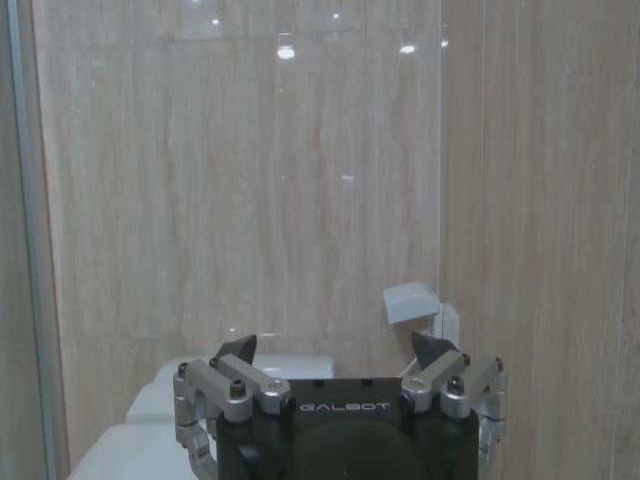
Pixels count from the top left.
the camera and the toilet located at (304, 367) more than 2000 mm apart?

No

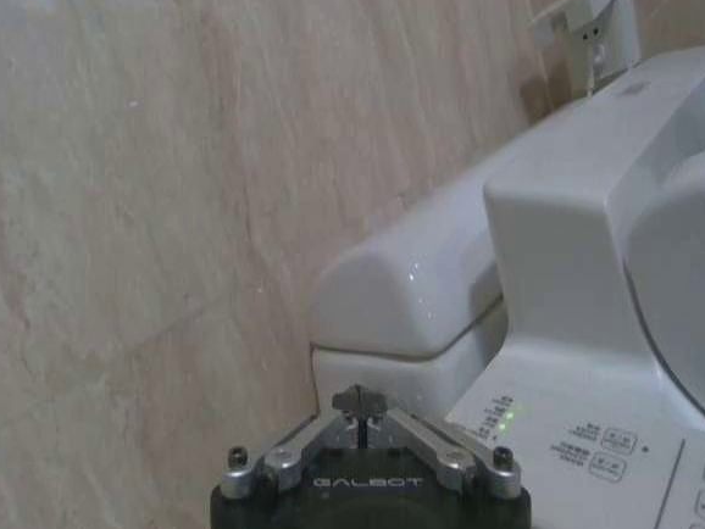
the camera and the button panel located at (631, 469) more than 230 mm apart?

No

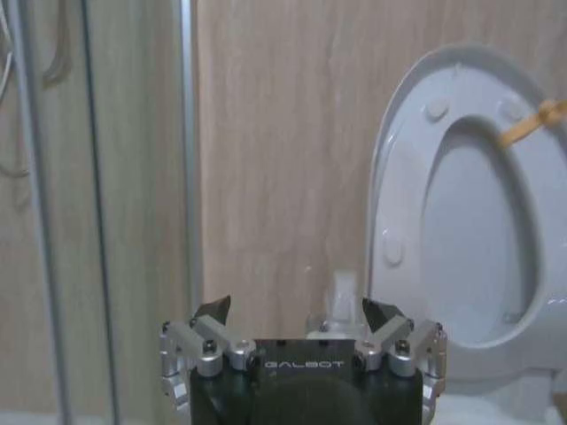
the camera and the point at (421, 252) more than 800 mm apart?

No

